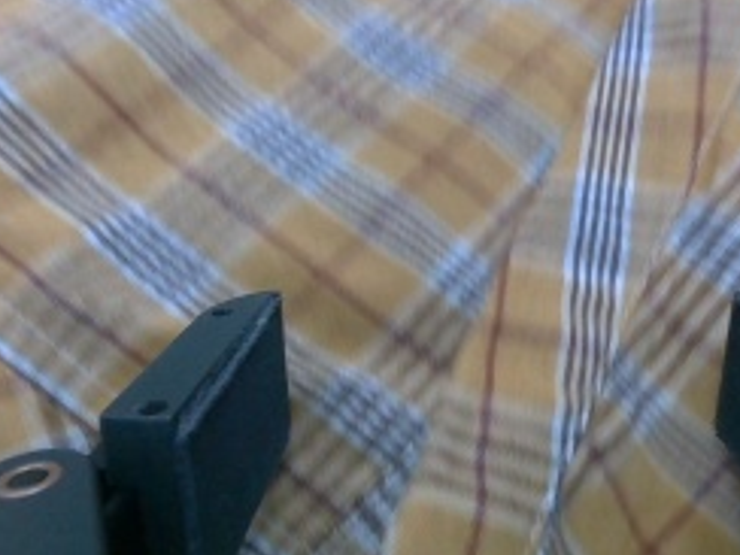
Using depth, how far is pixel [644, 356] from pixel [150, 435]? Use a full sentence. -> From pixel [644, 356] to pixel [150, 435] it is 8.9cm.
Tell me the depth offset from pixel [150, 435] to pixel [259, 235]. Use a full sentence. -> Taking pixel [150, 435] as the reference, pixel [259, 235] is farther away by 6.8cm.
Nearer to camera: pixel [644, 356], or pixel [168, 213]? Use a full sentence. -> Out of pixel [644, 356] and pixel [168, 213], closest to the camera is pixel [644, 356].
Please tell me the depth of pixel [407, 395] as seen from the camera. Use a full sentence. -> The depth of pixel [407, 395] is 12.4cm.
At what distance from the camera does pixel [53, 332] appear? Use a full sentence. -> The z-distance from the camera to pixel [53, 332] is 13.0cm.
